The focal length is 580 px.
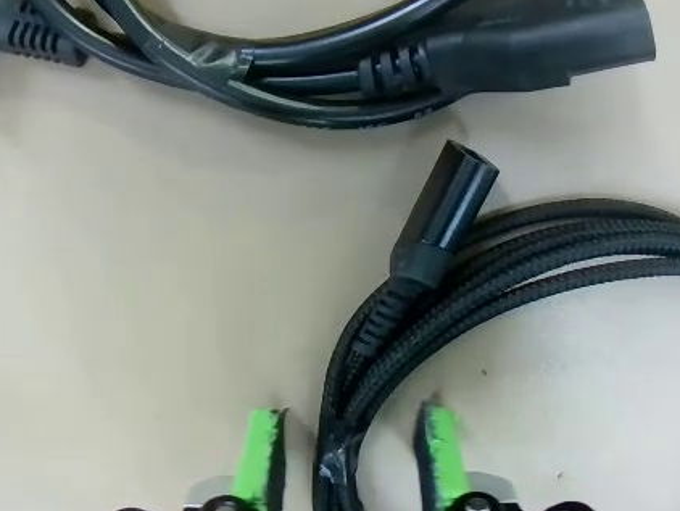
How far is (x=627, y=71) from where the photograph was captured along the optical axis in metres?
0.127

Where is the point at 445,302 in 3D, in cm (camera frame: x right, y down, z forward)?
(2.5, 1.1, 13.6)

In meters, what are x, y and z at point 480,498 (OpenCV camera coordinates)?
(0.028, 0.049, 0.108)

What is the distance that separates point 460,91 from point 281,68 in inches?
1.48

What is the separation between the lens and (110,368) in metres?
0.159

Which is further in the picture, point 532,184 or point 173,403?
point 173,403

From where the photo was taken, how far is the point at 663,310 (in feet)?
0.476

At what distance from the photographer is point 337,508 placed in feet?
0.512

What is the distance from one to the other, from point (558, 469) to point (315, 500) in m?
0.075

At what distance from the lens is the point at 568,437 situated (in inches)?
6.24

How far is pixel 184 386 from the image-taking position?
159 mm

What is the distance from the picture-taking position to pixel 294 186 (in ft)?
0.463

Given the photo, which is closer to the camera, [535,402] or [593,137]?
[593,137]

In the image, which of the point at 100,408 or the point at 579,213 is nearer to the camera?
the point at 579,213

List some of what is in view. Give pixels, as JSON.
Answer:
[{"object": "braided cable", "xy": [584, 236]}]

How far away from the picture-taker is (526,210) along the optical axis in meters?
0.137

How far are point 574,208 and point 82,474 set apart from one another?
0.560 ft
